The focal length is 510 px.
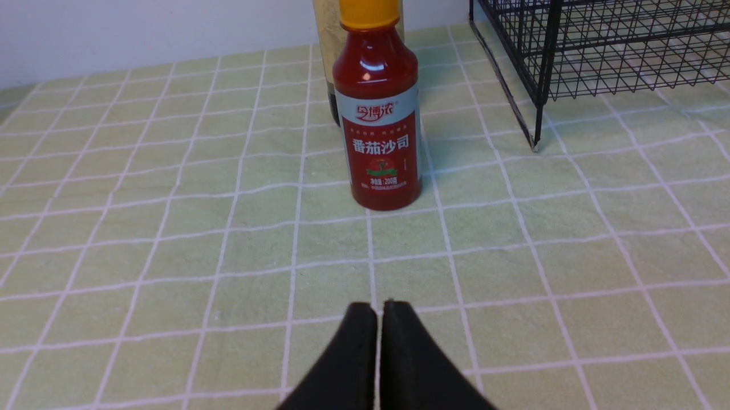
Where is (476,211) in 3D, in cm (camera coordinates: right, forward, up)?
(7.1, 33.7, 0.0)

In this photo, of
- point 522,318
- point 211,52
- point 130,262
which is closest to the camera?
point 522,318

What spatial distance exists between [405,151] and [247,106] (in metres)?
0.205

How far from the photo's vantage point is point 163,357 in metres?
0.276

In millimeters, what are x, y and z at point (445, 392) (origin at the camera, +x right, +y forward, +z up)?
(12, 78, -27)

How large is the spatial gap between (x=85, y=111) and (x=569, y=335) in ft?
1.503

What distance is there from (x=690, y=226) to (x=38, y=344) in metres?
0.384

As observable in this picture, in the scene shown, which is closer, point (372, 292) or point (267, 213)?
point (372, 292)

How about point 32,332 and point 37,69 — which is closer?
point 32,332

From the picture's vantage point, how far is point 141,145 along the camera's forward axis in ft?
1.423

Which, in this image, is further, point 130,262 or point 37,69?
point 37,69

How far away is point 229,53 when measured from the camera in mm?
547

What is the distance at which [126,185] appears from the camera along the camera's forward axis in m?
0.393

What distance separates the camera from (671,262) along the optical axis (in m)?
0.292

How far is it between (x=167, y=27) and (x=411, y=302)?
403 mm

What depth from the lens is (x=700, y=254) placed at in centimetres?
29.4

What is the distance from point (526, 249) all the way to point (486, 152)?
0.325 feet

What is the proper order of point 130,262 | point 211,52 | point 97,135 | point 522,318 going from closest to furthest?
point 522,318, point 130,262, point 97,135, point 211,52

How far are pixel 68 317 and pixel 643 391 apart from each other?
12.18 inches

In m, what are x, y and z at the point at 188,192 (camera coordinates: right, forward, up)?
(-0.132, 0.381, 0.014)

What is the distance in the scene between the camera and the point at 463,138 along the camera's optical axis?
1.310 ft

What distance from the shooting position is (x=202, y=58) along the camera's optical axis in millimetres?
547

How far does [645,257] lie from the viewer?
29.6 centimetres
